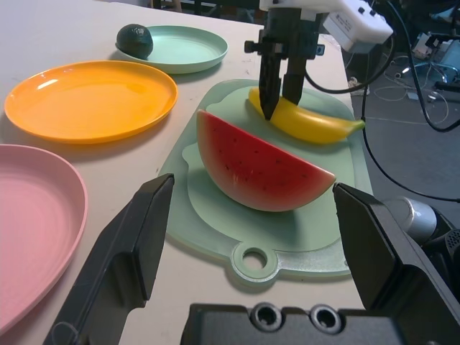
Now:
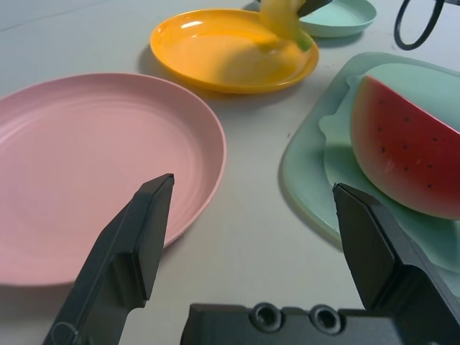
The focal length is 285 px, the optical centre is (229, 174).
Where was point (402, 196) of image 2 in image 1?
[251, 202]
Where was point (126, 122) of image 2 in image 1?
out of view
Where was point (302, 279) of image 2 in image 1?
[176, 300]
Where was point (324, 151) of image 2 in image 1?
[187, 177]
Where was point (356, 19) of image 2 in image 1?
[215, 52]
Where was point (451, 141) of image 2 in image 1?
[267, 151]
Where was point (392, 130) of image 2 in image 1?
[228, 150]
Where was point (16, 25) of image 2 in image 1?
out of view
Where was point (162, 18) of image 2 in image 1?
[19, 78]
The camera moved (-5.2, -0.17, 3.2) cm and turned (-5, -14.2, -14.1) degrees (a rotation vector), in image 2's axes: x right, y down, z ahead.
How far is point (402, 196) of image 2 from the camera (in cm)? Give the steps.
Same point in image 1: (251, 202)
Lens distortion: small
Corrected for the turn = (251, 202) rotated by (5, 14.2, 14.1) degrees = (319, 192)
Parallax in x = 319 - 402 = -83 px
Pixels from centre = 319 - 229 = 90 px
Depth = (focal length * move right - pixels from centre * move ahead) / parallax = (285 * (-5.2) - 90 * 3.2) / (-83) = (-1482 - 288) / (-83) = -1770 / (-83) = 21.3 cm
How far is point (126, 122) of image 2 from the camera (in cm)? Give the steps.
Same point in image 1: out of view, so can't triangulate
Depth by eye ≈ 26.2 cm
